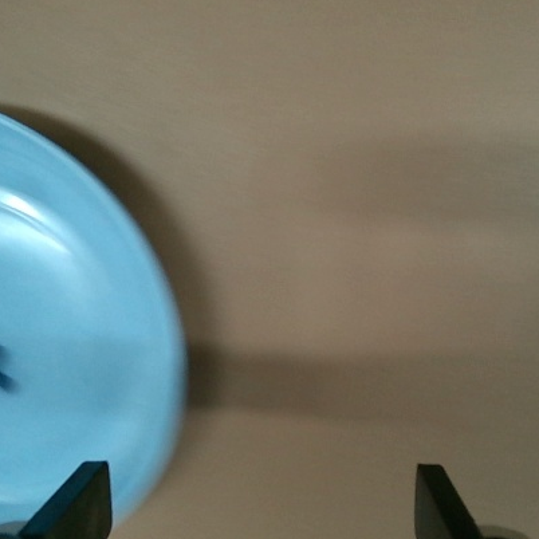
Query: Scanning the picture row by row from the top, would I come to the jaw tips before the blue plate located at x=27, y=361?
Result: no
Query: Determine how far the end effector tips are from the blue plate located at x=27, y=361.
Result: 13.3 cm
